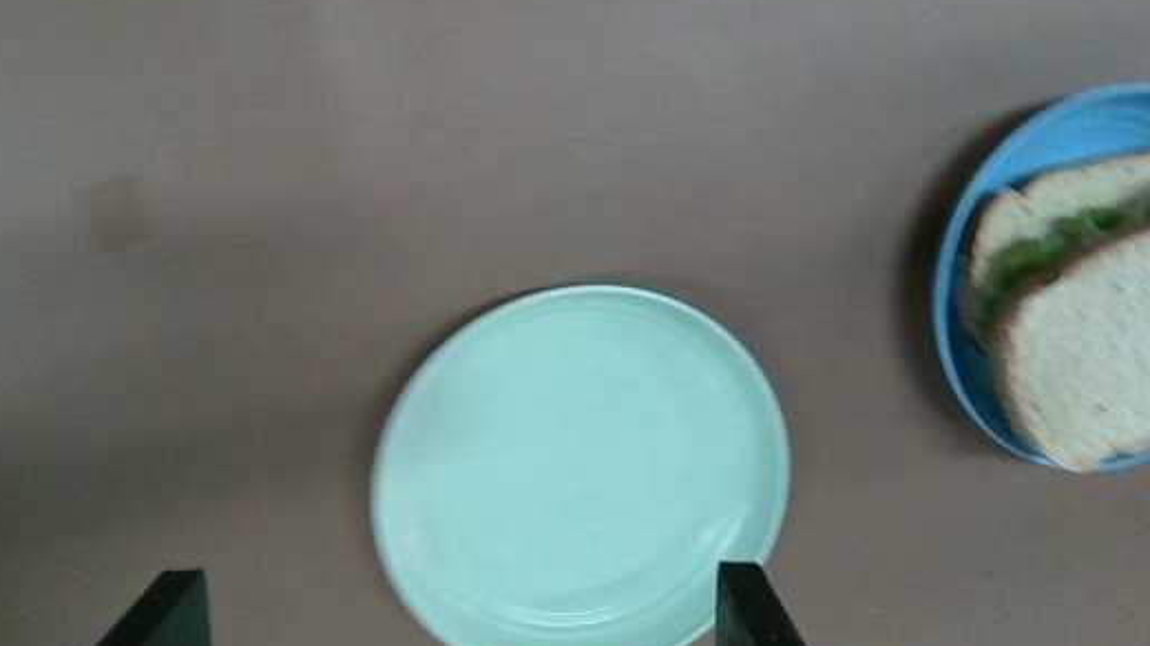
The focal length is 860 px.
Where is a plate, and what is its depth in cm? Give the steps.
Position in the image: (587, 450)
Opposite edges: (446, 643), (710, 318)
Size in pixels = sqrt((710 - 446)^2 + (643 - 318)^2) = 419 px
Physical size ≈ 19.9 cm
Distance from the camera = focal length * physical size / size in pixels = 860 * 19.9 / 419 = 40.8 cm
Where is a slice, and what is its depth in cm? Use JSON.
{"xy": [1106, 352], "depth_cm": 40.2}
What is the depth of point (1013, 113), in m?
0.431
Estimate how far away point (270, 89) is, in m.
0.377
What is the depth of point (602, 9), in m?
0.392
